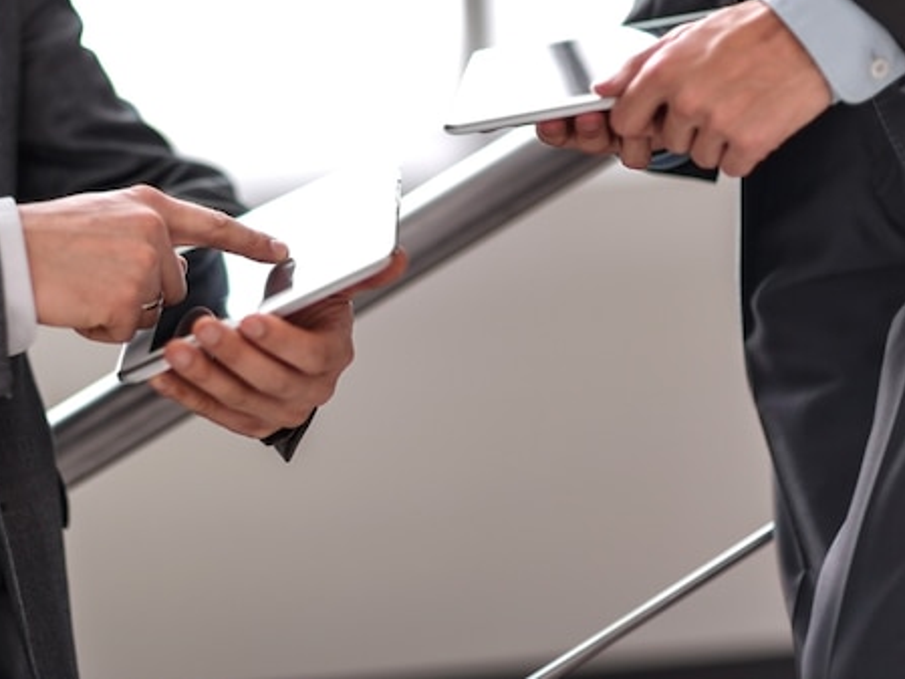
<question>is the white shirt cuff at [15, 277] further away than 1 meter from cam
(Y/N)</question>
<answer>Y.</answer>
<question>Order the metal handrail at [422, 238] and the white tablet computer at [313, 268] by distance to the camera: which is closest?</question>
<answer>The white tablet computer.</answer>
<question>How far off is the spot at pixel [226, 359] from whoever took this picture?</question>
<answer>1733 millimeters.</answer>
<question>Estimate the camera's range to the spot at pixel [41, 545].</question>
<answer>1853 millimeters.</answer>
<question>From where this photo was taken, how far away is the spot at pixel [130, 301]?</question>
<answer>1710 millimeters.</answer>
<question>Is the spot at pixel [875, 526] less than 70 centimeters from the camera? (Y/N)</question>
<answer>N.</answer>
